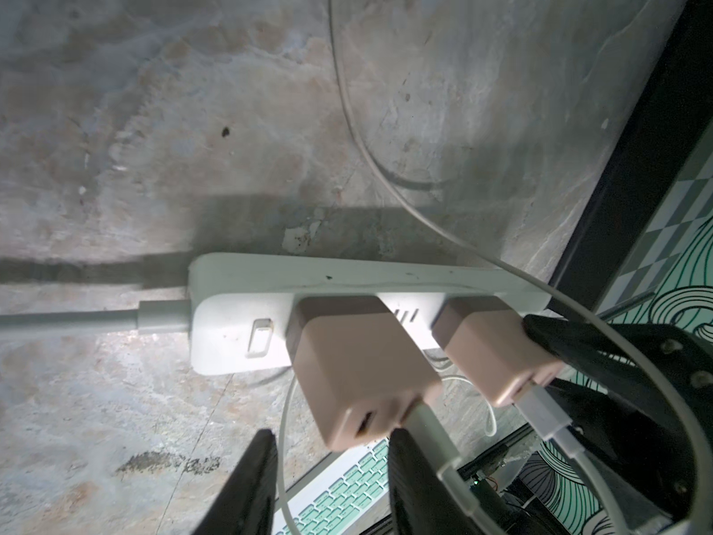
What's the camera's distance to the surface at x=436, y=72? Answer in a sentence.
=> It's about 139 mm away.
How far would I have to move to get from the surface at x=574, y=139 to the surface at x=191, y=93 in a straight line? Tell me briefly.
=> Looks like 244 mm.
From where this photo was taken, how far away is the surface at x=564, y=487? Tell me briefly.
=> 688 mm, roughly.
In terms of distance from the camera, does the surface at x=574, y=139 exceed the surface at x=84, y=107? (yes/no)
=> yes
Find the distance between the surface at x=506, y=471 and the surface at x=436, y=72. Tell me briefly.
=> 733 mm
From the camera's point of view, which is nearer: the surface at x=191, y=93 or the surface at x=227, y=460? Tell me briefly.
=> The surface at x=191, y=93, by the look of it.
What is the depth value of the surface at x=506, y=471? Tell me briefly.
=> Roughly 634 mm from the viewpoint.
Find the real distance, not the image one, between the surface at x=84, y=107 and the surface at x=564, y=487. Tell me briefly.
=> About 943 mm apart.
